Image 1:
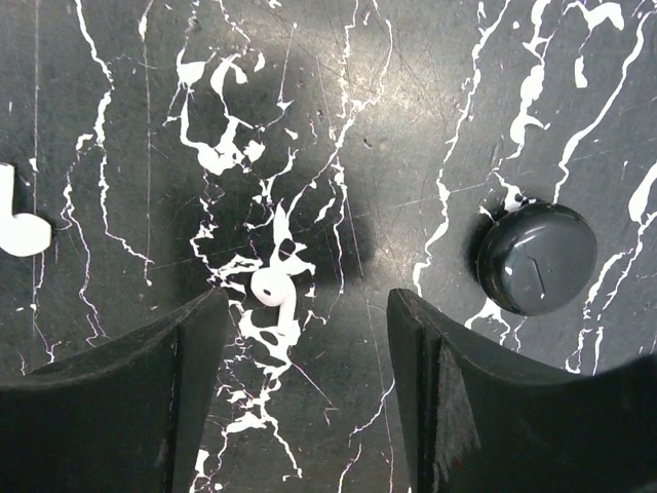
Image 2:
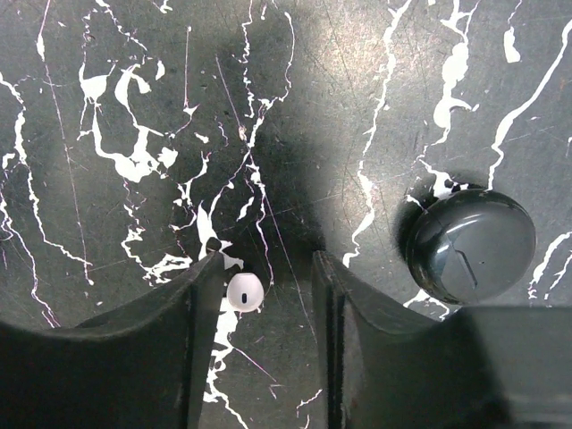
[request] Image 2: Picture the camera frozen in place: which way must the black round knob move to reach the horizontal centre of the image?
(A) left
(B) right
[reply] A
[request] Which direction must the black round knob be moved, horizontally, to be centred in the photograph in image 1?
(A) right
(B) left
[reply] B
